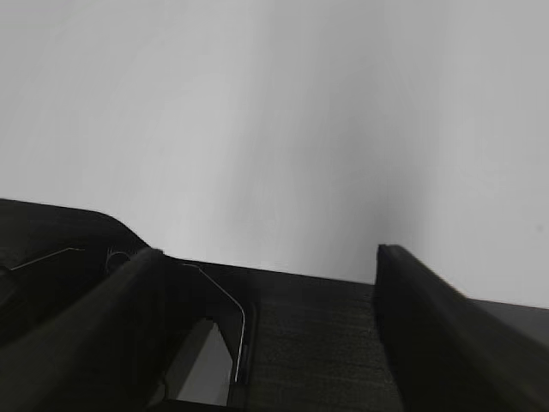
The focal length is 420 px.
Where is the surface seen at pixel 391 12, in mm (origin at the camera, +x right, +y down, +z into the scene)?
(78, -121, 288)

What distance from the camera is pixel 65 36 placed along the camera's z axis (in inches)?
11.36

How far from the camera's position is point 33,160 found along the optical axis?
285 millimetres

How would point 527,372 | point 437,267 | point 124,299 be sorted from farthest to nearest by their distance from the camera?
point 437,267, point 124,299, point 527,372

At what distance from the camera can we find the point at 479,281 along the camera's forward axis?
0.914ft

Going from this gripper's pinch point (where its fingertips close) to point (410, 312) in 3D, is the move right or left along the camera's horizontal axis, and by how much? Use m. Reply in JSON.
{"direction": "right", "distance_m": 0.032}

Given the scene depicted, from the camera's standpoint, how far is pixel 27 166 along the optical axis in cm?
28.5

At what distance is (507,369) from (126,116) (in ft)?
0.89

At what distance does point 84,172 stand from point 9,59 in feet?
0.31

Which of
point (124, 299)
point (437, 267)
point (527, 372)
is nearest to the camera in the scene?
point (527, 372)

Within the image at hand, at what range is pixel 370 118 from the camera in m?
0.28

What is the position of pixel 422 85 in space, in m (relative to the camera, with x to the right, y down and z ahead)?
(0.099, -0.071, 0.286)

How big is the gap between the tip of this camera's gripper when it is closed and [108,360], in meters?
0.05

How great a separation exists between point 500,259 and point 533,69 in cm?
13.0

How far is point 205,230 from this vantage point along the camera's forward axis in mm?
282

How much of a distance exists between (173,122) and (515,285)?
0.25 m

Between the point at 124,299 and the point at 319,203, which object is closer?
the point at 124,299

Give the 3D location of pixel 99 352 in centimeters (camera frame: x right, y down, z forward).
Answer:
(-3.2, 3.0, 7.8)

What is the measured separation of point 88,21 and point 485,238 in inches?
11.95

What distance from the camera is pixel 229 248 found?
0.28 metres

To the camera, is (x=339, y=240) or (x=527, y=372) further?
(x=339, y=240)

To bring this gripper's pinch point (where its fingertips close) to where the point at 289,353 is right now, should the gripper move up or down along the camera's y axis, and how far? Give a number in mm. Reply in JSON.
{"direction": "down", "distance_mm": 362}

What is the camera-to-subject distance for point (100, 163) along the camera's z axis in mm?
285

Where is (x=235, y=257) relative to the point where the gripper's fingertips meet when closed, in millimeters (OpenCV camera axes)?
(-26, 20, 160)

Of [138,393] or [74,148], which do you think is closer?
[138,393]

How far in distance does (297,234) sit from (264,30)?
14.0 cm

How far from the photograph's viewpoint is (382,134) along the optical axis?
28.4cm
